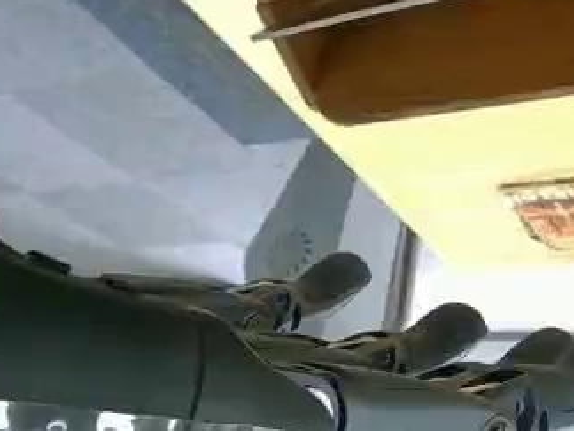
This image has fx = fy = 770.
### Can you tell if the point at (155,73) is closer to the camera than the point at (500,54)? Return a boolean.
False

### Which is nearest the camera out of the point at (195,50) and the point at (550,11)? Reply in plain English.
When the point at (195,50) and the point at (550,11) are compared by distance to the camera, the closer is the point at (550,11).

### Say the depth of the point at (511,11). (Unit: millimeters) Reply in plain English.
The distance between the camera and the point at (511,11) comes out to 161mm.

